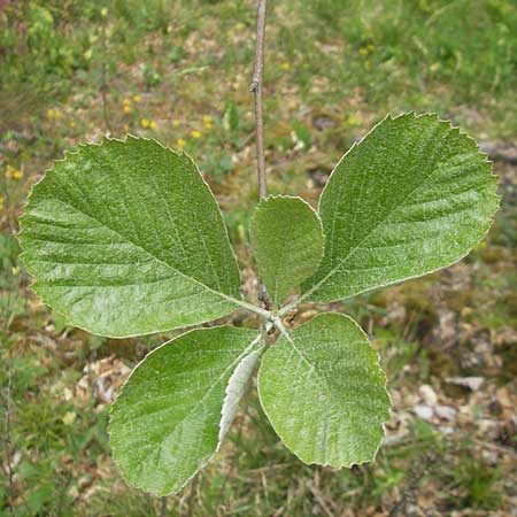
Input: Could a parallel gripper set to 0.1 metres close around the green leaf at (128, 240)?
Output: Yes
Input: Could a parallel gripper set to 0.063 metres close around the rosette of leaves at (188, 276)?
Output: No
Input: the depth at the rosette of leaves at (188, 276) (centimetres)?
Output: 32.2
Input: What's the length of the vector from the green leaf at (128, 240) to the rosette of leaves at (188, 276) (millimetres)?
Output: 24
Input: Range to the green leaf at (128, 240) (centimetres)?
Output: 31.7
